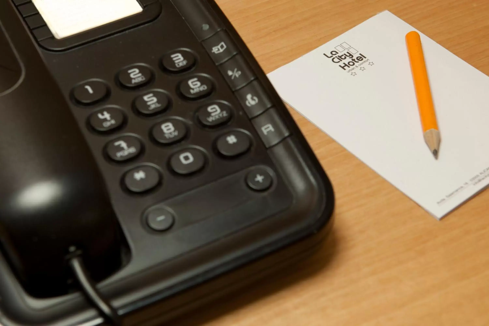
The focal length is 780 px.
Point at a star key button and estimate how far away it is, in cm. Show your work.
Location: (142, 179)
Opposite edges: (123, 183), (160, 175)
Size in pixels = √((160 − 123)² + (183 − 175)²) = 38 px
True size ≈ 1.7 cm
Distance from the camera = focal length × true size / size in pixels = 780 × 1.7 / 38 = 34.9 cm
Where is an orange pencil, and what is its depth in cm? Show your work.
Location: (423, 92)
Opposite edges: (411, 32), (436, 158)
Size in pixels = √((436 − 411)² + (158 − 32)²) = 128 px
True size ≈ 7.2 cm
Distance from the camera = focal length × true size / size in pixels = 780 × 7.2 / 128 = 43.9 cm
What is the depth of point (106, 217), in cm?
32.6
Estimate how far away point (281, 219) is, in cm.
35.3
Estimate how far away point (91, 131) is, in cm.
37.2
